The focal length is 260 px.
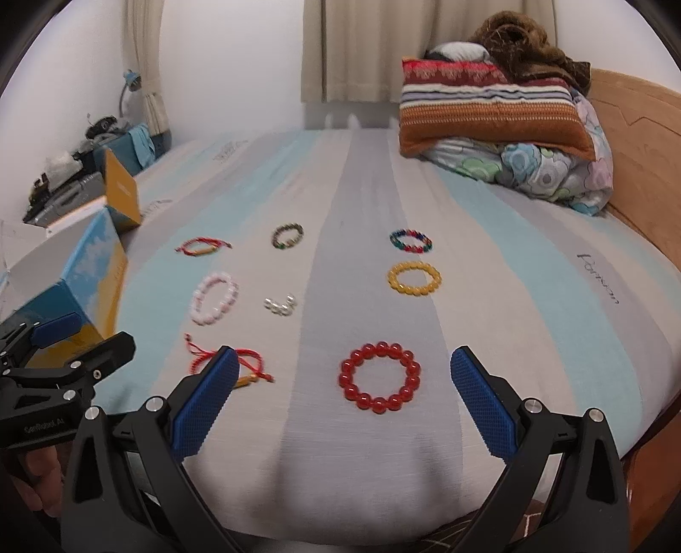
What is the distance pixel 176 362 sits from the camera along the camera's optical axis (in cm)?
22.5

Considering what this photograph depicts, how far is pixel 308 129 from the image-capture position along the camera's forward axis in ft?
3.77

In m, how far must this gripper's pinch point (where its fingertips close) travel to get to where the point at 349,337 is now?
0.14

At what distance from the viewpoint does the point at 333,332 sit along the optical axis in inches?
10.52

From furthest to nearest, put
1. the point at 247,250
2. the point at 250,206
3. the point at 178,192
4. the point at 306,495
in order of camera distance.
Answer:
the point at 178,192, the point at 250,206, the point at 247,250, the point at 306,495

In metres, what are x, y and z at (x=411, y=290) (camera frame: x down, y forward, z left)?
(0.015, 0.309, -0.076)

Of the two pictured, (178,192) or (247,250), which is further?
(178,192)

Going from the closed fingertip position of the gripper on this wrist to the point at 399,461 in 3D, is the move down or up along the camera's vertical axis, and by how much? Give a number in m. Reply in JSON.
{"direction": "down", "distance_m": 0.107}

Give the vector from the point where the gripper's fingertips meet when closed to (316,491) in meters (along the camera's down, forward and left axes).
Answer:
(0.123, 0.016, 0.025)

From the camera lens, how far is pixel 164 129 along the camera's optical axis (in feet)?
3.29

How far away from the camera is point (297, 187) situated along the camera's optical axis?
61.5 cm

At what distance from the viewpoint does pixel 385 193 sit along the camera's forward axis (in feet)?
1.89

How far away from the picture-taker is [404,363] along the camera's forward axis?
0.773 ft

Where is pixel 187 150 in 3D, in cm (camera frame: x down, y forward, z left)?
(-63.1, 101.2, 79.7)

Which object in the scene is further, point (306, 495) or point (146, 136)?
point (146, 136)

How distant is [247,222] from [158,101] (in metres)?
1.26

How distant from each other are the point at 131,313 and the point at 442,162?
3.019 ft

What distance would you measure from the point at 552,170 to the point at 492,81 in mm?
375

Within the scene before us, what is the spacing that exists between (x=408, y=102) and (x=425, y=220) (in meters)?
0.57

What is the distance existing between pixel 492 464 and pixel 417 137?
893 mm

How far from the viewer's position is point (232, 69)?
909mm

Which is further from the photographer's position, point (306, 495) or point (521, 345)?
point (521, 345)

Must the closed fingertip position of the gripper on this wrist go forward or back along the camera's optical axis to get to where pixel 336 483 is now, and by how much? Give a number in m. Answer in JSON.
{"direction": "forward", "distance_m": 0.023}

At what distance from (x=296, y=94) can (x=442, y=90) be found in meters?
0.71

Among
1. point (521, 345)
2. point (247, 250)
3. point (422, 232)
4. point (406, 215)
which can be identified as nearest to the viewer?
point (521, 345)

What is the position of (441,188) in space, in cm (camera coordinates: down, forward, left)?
(-23.2, 62.8, -24.5)

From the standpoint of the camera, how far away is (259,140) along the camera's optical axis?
3.388 ft
